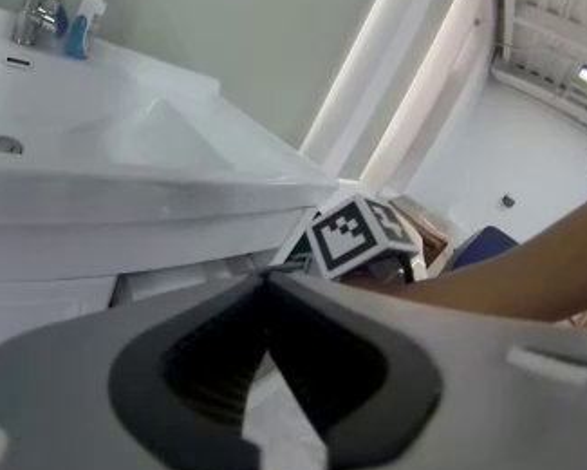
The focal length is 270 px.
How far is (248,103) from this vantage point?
103.1 centimetres

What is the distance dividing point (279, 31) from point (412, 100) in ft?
5.569

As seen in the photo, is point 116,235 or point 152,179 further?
point 116,235

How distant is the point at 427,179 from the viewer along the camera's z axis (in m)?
3.734

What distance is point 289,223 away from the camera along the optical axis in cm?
47.9

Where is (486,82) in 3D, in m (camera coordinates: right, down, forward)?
(3.031, -2.053, 3.292)

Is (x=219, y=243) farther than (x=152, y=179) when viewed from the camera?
Yes

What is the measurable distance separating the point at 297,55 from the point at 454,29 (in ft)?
6.032

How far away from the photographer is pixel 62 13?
0.264 m

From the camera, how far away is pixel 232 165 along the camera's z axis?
1.318ft

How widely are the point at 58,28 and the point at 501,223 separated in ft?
16.331

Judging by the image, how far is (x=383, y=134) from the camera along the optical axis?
88.94 inches

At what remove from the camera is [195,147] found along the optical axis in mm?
431

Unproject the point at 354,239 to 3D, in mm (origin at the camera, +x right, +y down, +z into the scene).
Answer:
(55, 5, 250)

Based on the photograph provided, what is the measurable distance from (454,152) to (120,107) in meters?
4.462

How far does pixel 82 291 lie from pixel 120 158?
0.965 ft

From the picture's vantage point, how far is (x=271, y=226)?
0.440 meters

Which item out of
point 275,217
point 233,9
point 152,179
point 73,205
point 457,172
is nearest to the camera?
point 73,205

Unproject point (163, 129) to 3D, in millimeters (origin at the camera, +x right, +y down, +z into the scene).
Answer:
(-258, -199, 470)

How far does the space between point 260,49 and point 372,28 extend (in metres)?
0.751

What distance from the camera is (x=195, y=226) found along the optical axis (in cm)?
30.9

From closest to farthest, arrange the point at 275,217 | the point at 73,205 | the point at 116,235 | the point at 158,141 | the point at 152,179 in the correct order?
1. the point at 73,205
2. the point at 152,179
3. the point at 116,235
4. the point at 275,217
5. the point at 158,141

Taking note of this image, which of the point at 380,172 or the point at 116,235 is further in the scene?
the point at 380,172
